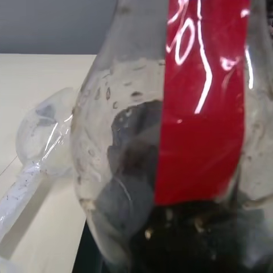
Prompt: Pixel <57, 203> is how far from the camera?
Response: approx. 8.0 in

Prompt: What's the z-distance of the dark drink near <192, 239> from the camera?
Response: approx. 2.3 in

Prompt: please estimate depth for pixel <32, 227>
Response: approx. 7.2 in

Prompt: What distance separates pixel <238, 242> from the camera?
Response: approx. 2.3 in

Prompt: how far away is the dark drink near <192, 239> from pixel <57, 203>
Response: approx. 6.7 in

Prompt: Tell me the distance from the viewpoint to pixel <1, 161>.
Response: approx. 9.9 in

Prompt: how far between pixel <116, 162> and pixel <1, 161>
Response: approx. 7.3 in

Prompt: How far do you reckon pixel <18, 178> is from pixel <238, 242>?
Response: approx. 6.6 in

